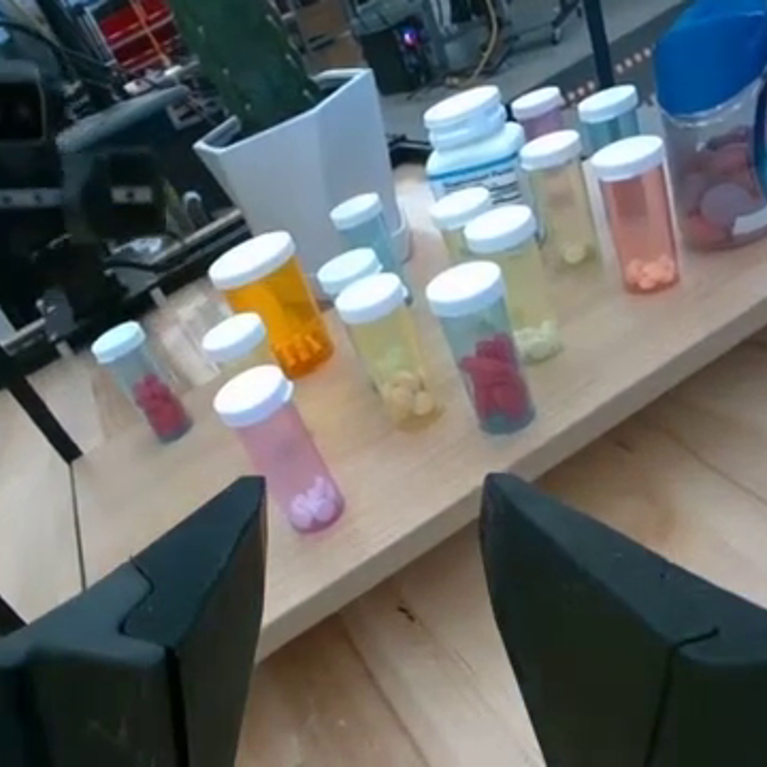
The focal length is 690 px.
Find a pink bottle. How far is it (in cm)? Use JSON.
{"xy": [252, 403], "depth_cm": 24.7}
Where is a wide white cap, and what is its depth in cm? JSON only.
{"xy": [263, 254], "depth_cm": 35.5}
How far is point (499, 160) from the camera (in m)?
0.362
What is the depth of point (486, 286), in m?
0.245
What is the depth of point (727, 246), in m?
0.311
